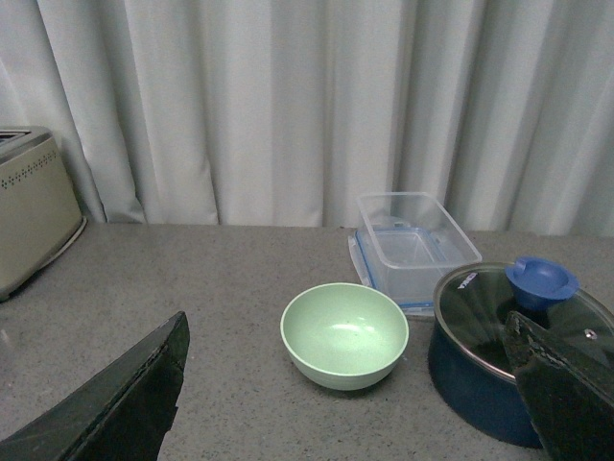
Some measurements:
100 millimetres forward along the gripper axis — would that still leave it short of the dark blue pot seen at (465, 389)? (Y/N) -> Y
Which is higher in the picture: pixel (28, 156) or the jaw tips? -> Pixel (28, 156) is higher in the picture.
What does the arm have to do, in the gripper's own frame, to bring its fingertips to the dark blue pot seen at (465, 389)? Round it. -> In the gripper's own frame, the offset from the fingertips to the dark blue pot seen at (465, 389) is 0.14 metres right, 0.23 metres down and 0.16 metres forward.
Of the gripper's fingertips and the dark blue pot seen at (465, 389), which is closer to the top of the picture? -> The gripper's fingertips are closer to the top edge than the dark blue pot seen at (465, 389).
